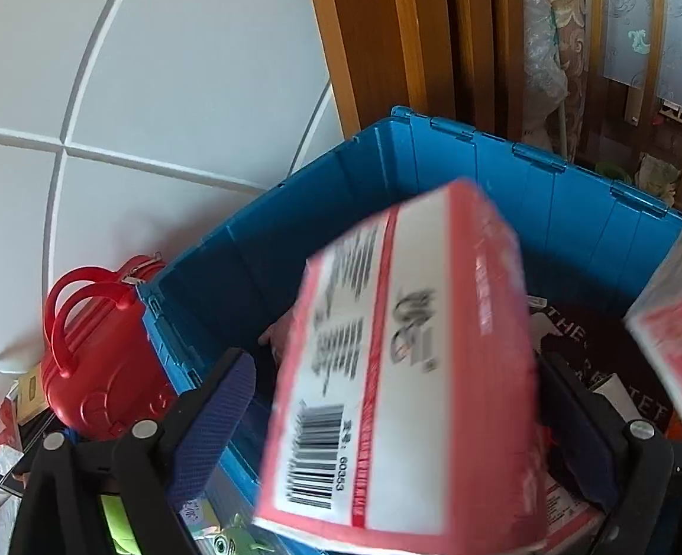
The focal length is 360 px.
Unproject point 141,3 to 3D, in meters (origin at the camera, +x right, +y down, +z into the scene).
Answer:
(-0.298, -0.365, 0.342)

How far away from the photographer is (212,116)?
0.515m

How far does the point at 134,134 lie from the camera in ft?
1.476

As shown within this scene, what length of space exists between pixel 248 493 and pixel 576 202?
39.4 cm

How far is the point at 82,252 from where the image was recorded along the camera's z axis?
47.9cm

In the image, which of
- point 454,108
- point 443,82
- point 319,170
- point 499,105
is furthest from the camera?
point 499,105

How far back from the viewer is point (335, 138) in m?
0.678

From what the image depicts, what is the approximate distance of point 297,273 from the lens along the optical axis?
47.1cm

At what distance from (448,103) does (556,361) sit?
2.057 ft

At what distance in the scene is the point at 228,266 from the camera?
0.403 meters

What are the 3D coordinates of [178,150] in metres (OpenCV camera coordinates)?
(-0.262, -0.192, 0.509)

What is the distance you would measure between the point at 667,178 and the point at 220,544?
60.72 inches

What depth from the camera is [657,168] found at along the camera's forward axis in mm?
890

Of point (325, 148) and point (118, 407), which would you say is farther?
point (325, 148)

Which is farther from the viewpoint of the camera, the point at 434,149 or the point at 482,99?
the point at 482,99

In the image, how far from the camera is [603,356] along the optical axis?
27.4cm

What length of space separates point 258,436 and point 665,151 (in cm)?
322.4

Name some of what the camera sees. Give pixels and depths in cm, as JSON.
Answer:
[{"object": "blue crate", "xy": [450, 159], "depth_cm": 42.5}]
